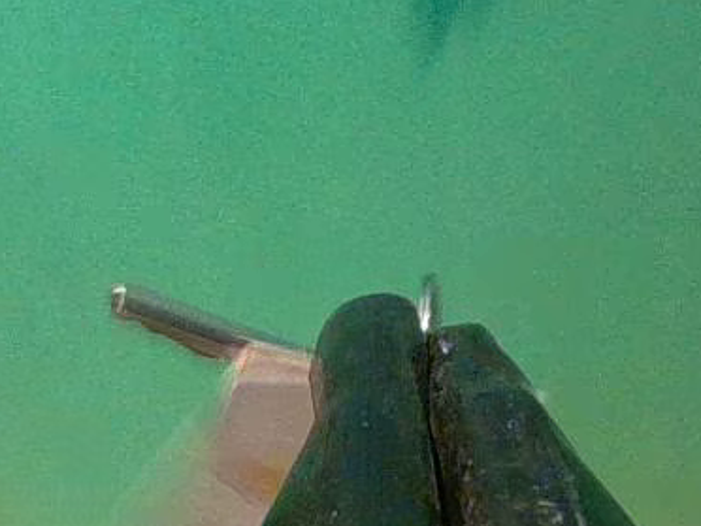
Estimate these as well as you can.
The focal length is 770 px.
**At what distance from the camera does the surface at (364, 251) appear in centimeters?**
approx. 24.0 cm

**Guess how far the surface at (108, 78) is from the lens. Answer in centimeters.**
approx. 22.6 cm

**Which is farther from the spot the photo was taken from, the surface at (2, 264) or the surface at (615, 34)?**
the surface at (2, 264)

